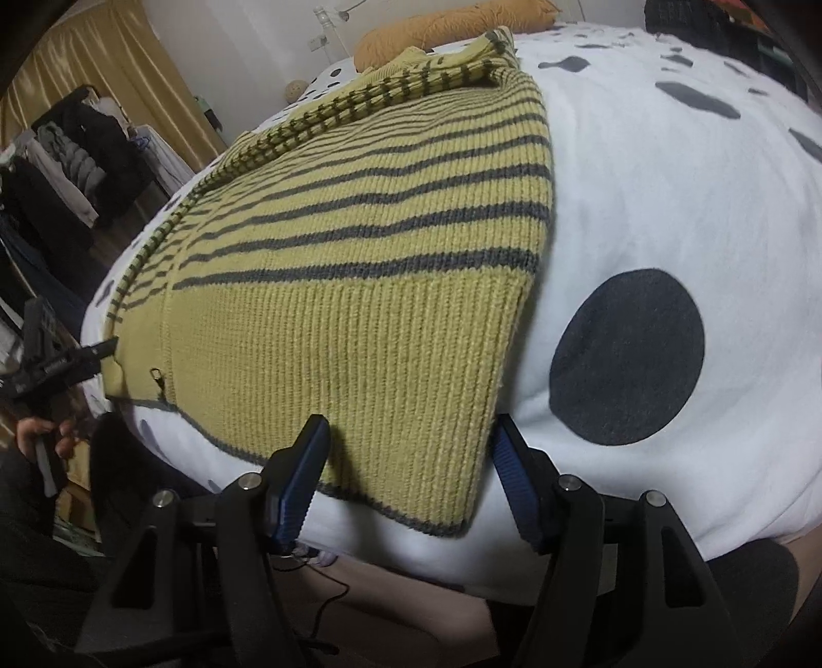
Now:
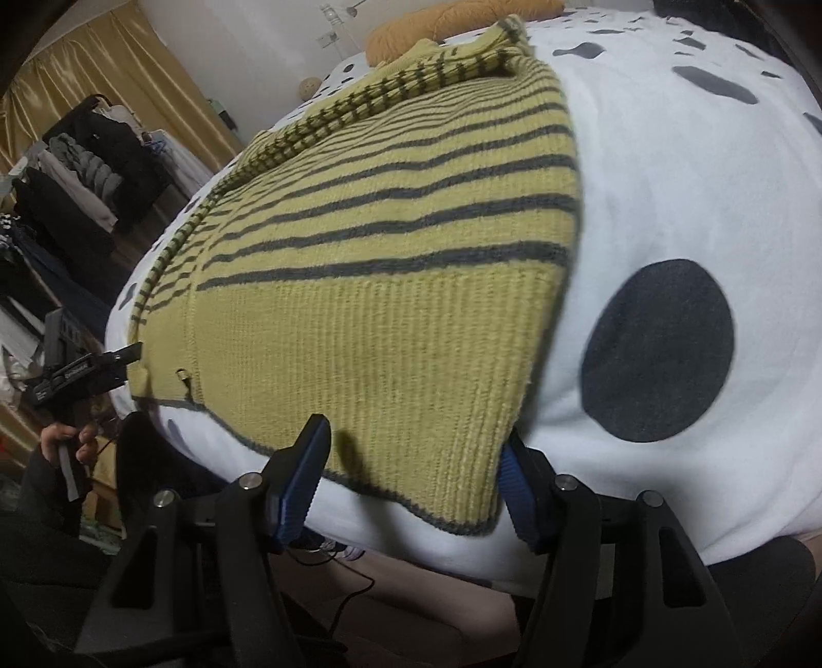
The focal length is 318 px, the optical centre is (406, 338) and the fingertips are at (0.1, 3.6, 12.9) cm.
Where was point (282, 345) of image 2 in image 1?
[255, 346]
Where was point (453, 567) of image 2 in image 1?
[426, 571]
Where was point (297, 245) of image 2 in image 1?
[273, 247]
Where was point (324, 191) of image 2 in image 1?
[303, 194]
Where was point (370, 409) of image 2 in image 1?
[340, 411]
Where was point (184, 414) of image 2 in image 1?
[156, 415]
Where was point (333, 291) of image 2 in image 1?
[306, 293]
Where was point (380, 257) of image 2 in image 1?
[354, 260]
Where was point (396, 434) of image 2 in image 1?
[367, 437]
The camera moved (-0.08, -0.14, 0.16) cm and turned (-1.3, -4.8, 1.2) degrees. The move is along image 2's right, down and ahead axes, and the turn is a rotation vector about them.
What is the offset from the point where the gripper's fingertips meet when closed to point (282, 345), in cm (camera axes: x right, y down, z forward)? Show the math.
Same point in image 1: (255, 346)
Lens distortion: small
With the camera's turn undone = (255, 346) rotated by (1.3, 4.8, -1.2) degrees = (287, 341)
Disparity in x = 287 − 282 = 5 px, too small to triangulate
Depth by eye ≈ 13.8 cm
Right of the camera ≈ -5.7 cm
Down from the camera ≈ 0.3 cm
From the fingertips = (right, down, depth) − fingertips = (-5.7, 0.3, 13.8) − (0.1, 3.6, 12.9) = (-5.8, -3.3, 0.9) cm
If I closed now, would that point be between the fingertips? no
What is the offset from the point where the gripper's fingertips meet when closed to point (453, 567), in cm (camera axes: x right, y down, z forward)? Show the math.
Same point in image 1: (426, 571)
Lens distortion: too large to triangulate
Depth by eye ≈ 11.4 cm
Right of the camera ≈ 2.1 cm
Down from the camera ≈ 10.3 cm
From the fingertips = (right, down, depth) − fingertips = (2.1, 10.3, 11.4) − (0.1, 3.6, 12.9) = (2.0, 6.7, -1.5) cm
If I closed now, would that point be between the fingertips? no
